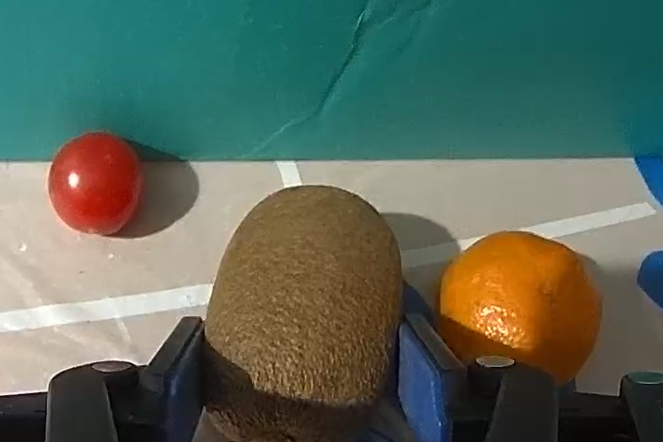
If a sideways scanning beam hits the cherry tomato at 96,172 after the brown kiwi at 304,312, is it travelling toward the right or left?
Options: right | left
left
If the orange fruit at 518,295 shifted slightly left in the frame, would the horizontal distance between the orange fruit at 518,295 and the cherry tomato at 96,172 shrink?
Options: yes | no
yes
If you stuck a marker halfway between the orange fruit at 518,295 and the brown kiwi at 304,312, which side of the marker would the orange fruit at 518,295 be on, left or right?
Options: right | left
right
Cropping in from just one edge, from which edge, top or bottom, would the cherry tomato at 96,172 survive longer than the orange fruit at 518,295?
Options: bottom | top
bottom
